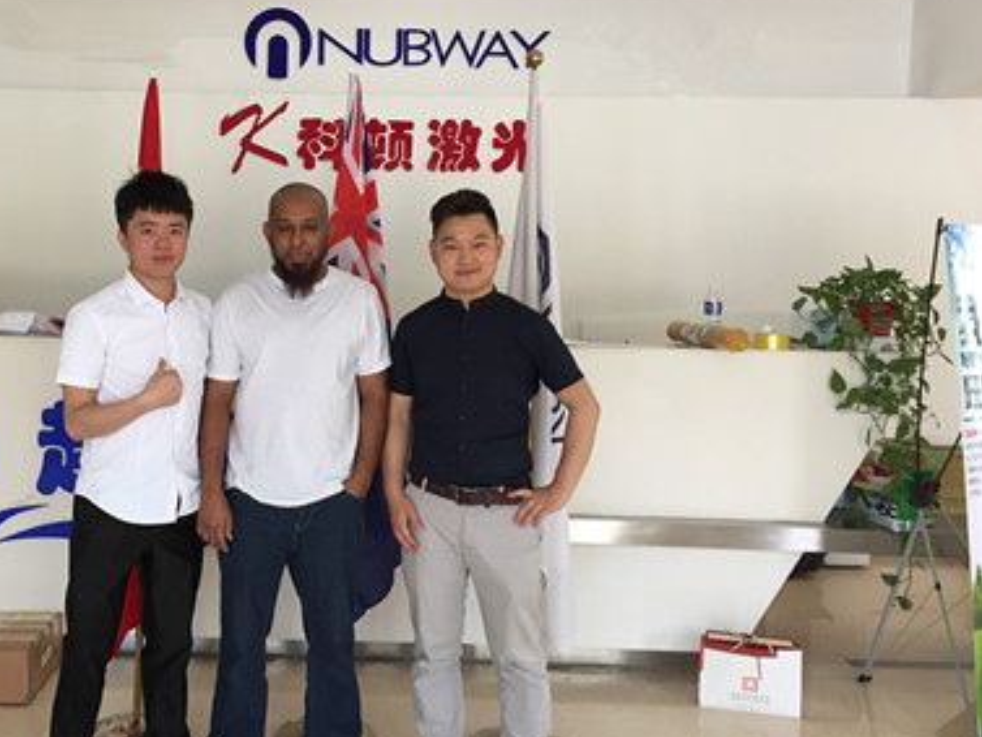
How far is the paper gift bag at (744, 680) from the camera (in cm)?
377.5
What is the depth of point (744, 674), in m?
3.720
